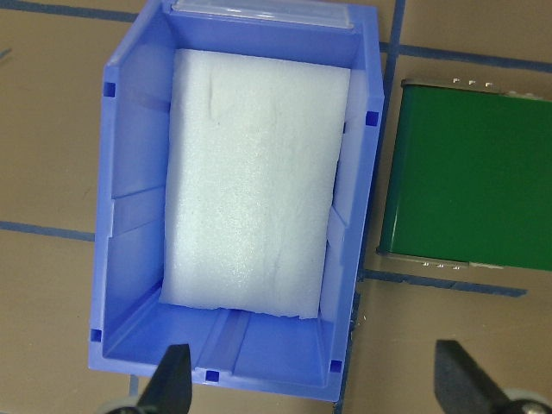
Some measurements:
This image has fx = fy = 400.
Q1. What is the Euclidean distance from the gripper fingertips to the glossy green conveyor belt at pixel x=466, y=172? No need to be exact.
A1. ~0.27 m

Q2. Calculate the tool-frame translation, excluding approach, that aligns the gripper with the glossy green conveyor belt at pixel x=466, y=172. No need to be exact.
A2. 0.16 m to the right, 0.07 m up

